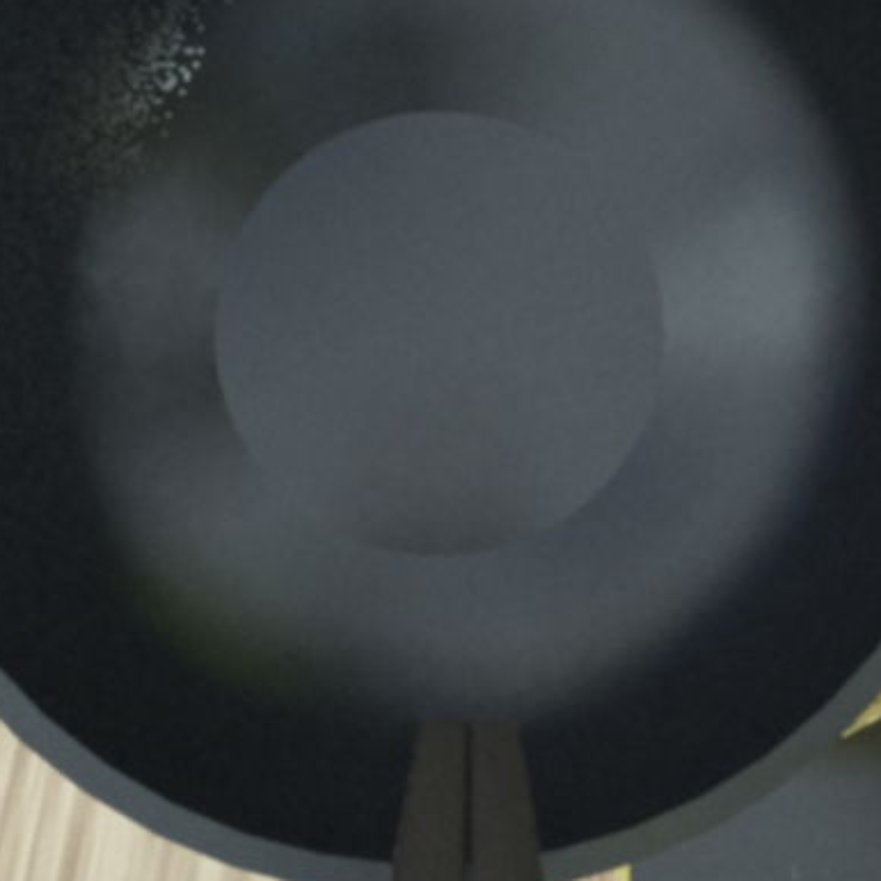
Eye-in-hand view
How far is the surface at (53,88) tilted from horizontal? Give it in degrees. 58°
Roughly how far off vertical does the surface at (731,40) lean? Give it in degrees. 39°
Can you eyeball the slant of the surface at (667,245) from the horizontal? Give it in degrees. 30°
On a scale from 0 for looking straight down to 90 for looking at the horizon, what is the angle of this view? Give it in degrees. 2°
